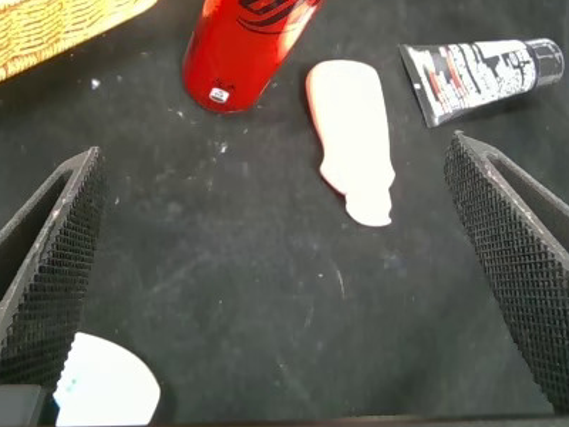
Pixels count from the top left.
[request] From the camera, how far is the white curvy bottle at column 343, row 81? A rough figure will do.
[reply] 0.32 metres
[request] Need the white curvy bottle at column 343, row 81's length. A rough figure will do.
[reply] 0.12 metres
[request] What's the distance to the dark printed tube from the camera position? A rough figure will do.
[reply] 0.37 metres
